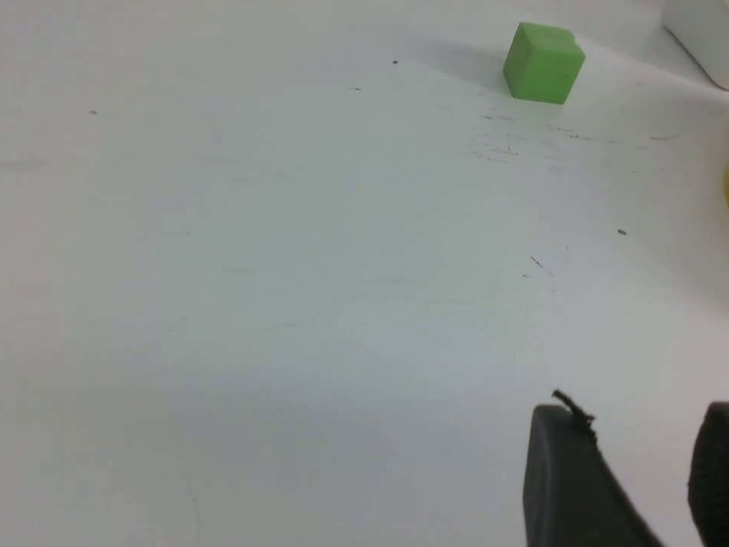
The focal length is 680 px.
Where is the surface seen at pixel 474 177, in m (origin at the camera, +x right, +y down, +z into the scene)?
(0.061, -0.053, 0.379)

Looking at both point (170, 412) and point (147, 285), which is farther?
point (147, 285)

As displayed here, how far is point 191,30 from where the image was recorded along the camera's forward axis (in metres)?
0.437

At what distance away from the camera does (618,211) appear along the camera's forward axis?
1.249 feet

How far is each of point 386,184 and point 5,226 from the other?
177 millimetres

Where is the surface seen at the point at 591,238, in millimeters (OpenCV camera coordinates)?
(119, -18, 359)

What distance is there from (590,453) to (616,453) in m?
0.175

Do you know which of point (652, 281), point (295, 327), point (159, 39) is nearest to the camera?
point (295, 327)

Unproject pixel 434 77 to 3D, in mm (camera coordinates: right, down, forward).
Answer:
(46, -129, 455)

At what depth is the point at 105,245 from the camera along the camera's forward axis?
0.948 feet

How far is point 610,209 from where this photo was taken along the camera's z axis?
14.97 inches

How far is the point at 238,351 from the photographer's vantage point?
26.3 cm

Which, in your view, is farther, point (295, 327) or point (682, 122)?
point (682, 122)

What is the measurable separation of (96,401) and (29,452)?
0.084ft

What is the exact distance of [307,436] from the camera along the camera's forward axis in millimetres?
242

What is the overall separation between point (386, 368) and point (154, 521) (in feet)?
0.334

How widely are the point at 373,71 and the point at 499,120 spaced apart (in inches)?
3.47

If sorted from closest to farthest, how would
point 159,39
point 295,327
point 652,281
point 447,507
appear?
point 447,507 < point 295,327 < point 652,281 < point 159,39

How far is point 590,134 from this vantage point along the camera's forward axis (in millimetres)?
438

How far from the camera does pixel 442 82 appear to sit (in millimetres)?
451

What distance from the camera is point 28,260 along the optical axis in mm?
274

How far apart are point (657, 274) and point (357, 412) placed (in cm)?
18.5

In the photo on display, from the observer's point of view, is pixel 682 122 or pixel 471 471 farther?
pixel 682 122
